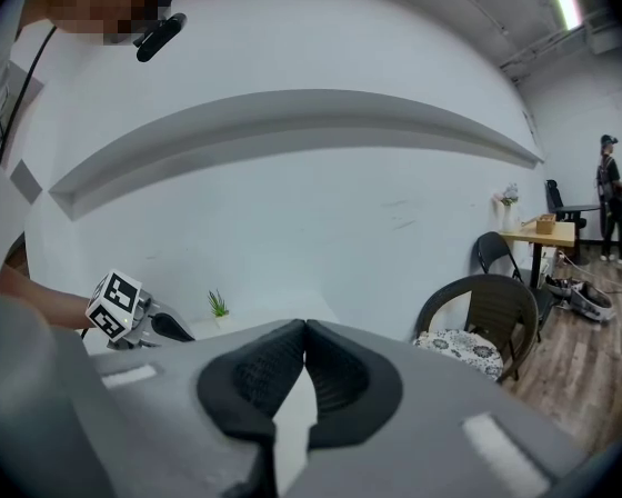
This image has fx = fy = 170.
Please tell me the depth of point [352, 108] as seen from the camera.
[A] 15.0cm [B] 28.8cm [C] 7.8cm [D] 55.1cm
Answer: D
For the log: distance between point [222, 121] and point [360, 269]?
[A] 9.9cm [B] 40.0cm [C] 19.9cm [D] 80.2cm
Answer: D
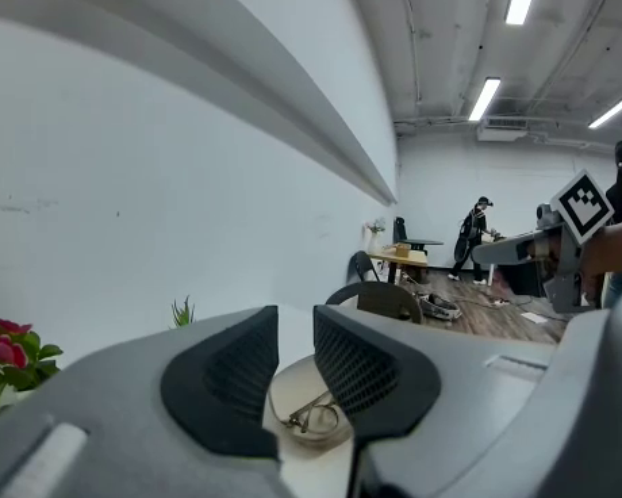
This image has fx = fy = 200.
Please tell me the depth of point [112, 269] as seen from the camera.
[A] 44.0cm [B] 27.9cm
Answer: B
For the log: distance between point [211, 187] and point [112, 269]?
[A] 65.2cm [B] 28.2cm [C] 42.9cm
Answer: B
